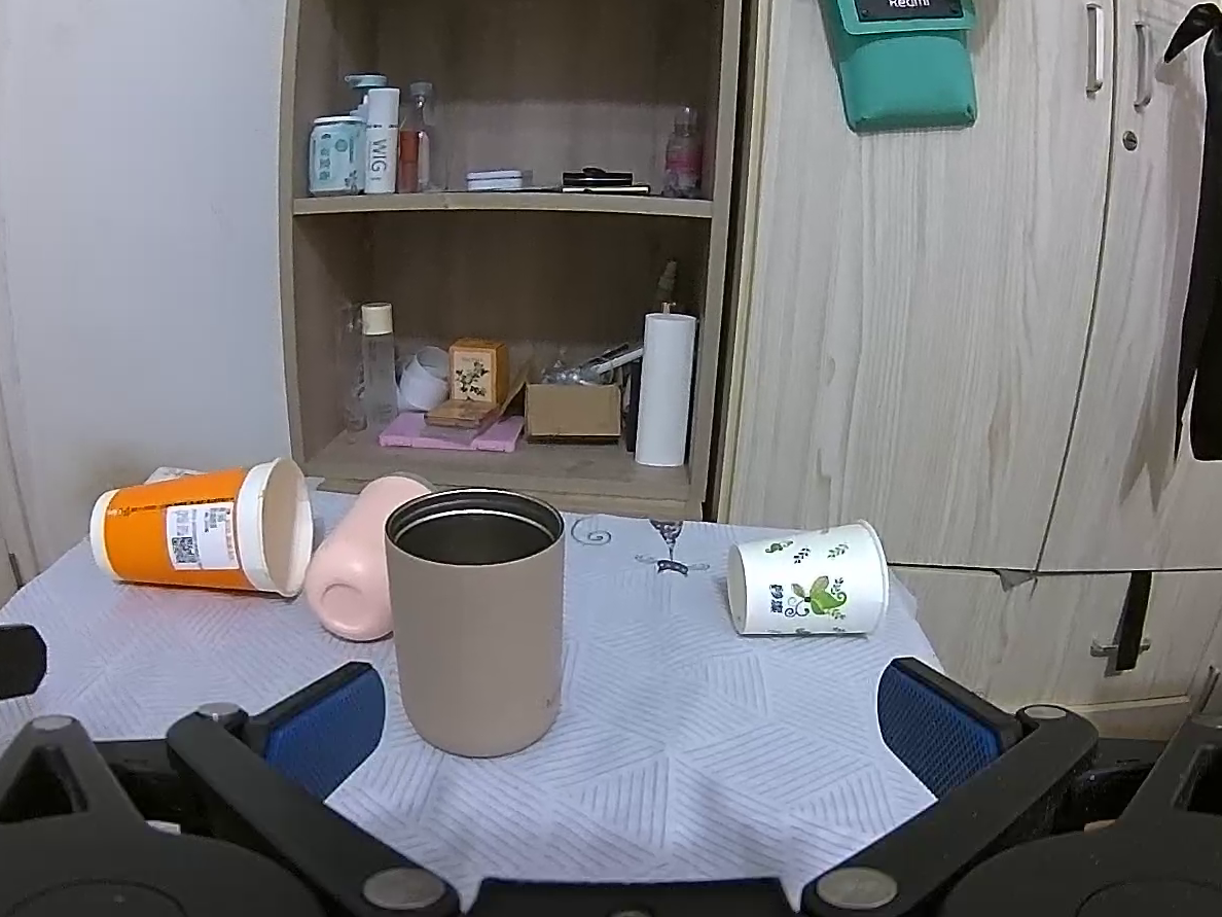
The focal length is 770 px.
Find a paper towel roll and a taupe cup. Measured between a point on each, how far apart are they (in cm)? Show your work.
Paper towel roll: pixel (669, 331), depth ≈ 86.4 cm
Taupe cup: pixel (469, 666), depth ≈ 30.4 cm
Offset across the image ≈ 27.6 cm
Depth offset = 86.4 − 30.4 = 56.0 cm
Straight-line distance = √(offset across the image² + depth offset²) = √(27.6² + 56.0²) = 62.4 cm
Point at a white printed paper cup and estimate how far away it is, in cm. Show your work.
Pixel: (818, 583)
Edge pixels: (806, 532), (811, 635)
Span in pixels = √((811 − 806)² + (635 − 532)²) = 103 px
True span ≈ 5.9 cm
Depth = focal length × true span / span in pixels = 770 × 5.9 / 103 = 44.1 cm
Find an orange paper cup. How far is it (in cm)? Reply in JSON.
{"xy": [228, 527], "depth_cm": 39.4}
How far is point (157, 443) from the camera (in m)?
1.237
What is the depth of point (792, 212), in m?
0.688
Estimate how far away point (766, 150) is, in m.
0.667
